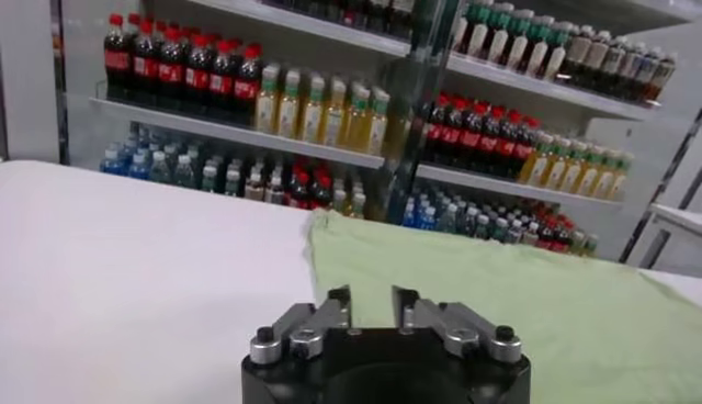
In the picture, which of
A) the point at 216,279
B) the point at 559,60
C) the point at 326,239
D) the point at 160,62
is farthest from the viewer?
the point at 559,60

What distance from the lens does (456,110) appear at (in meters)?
1.23

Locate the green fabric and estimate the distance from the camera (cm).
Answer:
(494, 296), 40.0 cm

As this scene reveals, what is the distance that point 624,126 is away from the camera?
1461mm

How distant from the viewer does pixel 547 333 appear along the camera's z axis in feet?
1.19

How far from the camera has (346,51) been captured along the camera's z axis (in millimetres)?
1367

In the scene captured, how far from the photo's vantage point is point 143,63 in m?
1.02

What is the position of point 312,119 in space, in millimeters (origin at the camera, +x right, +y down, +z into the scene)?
(-135, -276, 1150)

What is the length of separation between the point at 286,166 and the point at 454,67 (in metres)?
0.68

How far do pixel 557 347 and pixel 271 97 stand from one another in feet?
3.29

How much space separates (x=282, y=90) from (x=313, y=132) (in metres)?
0.16

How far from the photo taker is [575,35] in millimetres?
1206

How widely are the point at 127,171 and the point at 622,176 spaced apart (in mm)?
1748

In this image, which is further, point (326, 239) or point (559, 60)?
point (559, 60)

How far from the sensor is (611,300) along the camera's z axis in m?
0.46

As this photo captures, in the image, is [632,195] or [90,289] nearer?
[90,289]

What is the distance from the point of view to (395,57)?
1305 millimetres

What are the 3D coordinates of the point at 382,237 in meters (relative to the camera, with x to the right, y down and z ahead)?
(0.036, 0.040, 0.460)
